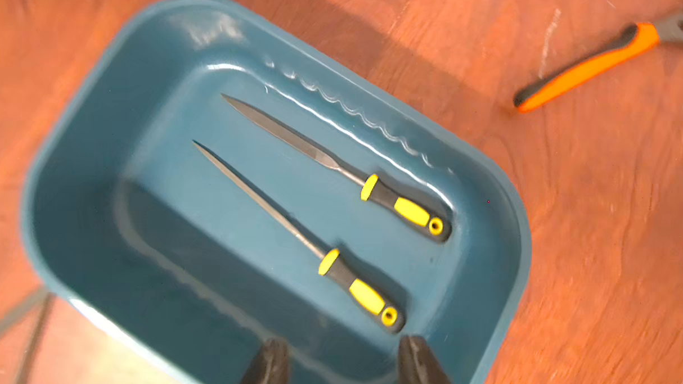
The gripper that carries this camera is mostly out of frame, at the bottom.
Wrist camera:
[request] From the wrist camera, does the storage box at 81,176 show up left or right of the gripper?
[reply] left
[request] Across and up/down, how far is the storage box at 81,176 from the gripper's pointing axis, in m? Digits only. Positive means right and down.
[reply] -0.157, 0.024
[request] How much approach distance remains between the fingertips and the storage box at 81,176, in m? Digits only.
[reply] 0.125
